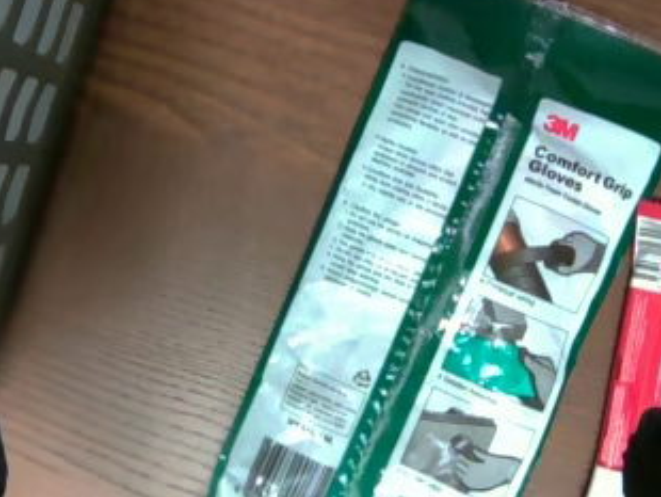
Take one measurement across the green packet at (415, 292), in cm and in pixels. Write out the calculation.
Physical size ≈ 13.3 cm
Opposite edges: (308, 248), (574, 357)
Size in pixels = sqrt((574 - 308)^2 + (357 - 248)^2) = 287 px
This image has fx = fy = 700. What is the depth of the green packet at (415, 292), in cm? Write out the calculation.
Depth = focal length * physical size / size in pixels = 700 * 13.3 / 287 = 32.4 cm
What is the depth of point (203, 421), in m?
0.341
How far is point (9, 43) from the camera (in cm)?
23.8
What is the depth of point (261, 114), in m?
0.338
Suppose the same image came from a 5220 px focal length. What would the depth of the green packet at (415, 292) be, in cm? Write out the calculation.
Depth = focal length * physical size / size in pixels = 5220 * 13.3 / 287 = 241.9 cm
